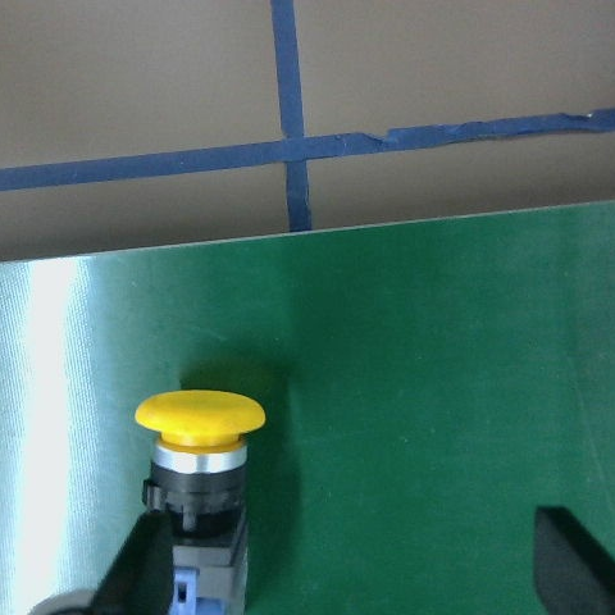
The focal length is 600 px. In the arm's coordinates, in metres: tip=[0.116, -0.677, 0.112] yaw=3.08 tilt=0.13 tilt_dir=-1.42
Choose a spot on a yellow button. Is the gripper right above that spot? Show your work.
Yellow button: at (192, 419)
Spot straight below the gripper: (344, 479)
Gap right in the image ≈ -0.047 m
Gap up in the image ≈ 0.024 m
Image right, in the arm's axes = (cos(yaw), sin(yaw)) = (cos(3.08), sin(3.08)) = (-0.998, 0.062)
Image up, in the arm's axes = (-sin(yaw), cos(yaw)) = (-0.062, -0.998)
Move = gap right × image right + gap up × image up = -0.047 × (-0.998, 0.062) + 0.024 × (-0.062, -0.998) = (0.045, -0.027) m
Target = tip + move = (0.116, -0.677) + (0.045, -0.027) = (0.161, -0.704) m
Distance to move = √(0.045² + (-0.027)²) = 0.052 m
Lined up (within 0.02 m)? 0.052 ≥ 0.02, so no
